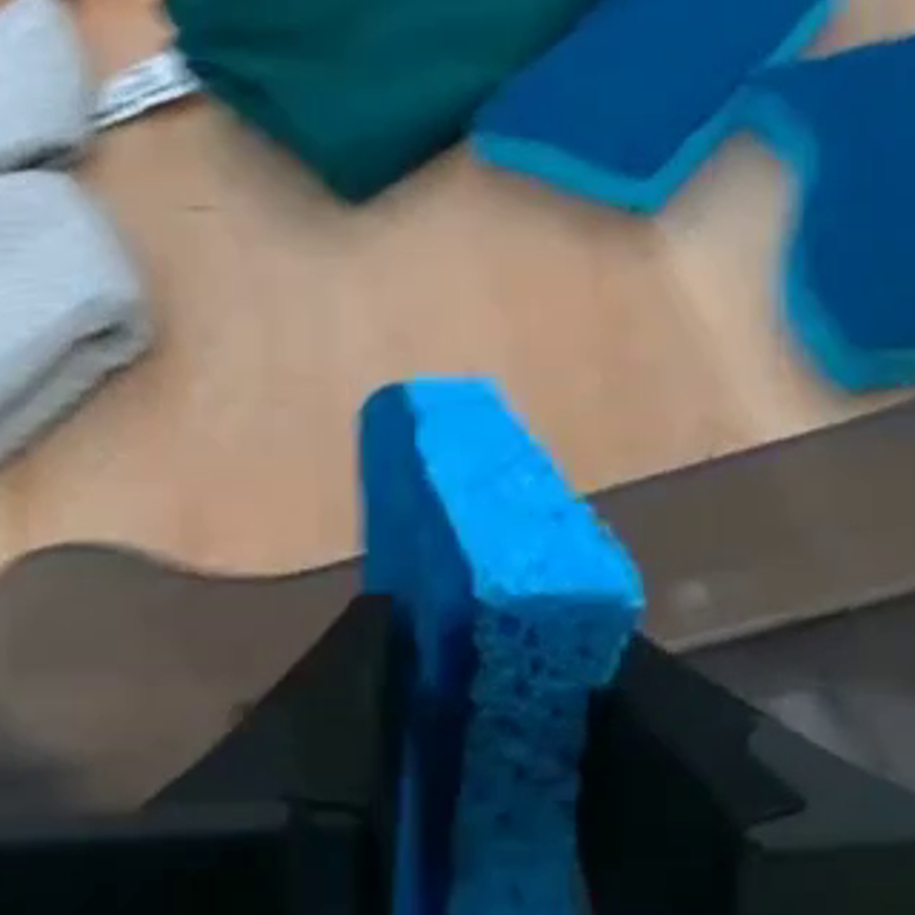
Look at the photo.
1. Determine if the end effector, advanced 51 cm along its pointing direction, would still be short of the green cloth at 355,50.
no
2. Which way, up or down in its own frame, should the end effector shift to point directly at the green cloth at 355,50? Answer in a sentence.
For pointing at the green cloth at 355,50, the required vertical shift in the gripper frame is up.
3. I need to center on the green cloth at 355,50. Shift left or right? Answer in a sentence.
To center on the green cloth at 355,50, the arm must translate left.
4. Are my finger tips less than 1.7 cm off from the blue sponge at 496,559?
no
